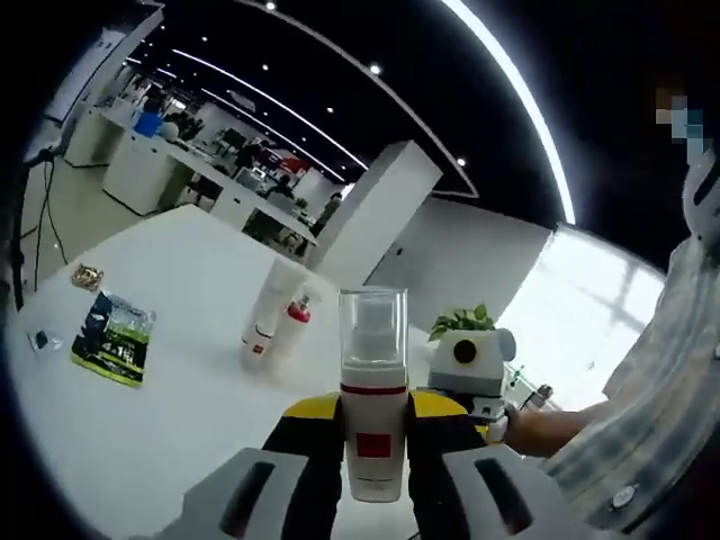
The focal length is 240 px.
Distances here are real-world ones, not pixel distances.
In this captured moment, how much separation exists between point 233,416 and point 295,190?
16.949 ft

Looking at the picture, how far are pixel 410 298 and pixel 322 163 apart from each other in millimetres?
3644

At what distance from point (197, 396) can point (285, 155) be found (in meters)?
5.360

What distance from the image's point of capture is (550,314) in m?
1.882

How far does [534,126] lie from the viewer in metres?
1.119

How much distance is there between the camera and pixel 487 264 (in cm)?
265.0

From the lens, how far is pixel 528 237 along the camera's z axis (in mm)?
2372

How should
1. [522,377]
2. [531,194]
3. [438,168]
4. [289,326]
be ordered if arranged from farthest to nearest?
[438,168]
[531,194]
[522,377]
[289,326]

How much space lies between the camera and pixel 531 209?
8.039 feet

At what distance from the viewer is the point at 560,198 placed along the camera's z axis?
5.214ft

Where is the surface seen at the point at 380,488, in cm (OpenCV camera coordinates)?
(0.5, 10.4, 8.9)

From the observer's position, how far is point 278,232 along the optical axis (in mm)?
3195

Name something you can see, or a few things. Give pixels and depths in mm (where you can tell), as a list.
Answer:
- green packet (113, 338)
- white tube (270, 311): 338 mm
- potted plant (464, 324)
- white pump bottle (375, 395): 92 mm
- white table (169, 438)
- red-capped bottle (297, 320): 360 mm

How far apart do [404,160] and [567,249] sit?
88.03 inches

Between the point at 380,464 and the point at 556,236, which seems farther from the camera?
the point at 556,236

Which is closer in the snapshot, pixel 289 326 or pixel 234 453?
pixel 234 453

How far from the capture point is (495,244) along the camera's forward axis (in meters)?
2.667

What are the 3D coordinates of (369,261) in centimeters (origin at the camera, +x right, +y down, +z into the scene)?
(-1.4, -31.0, 309.8)
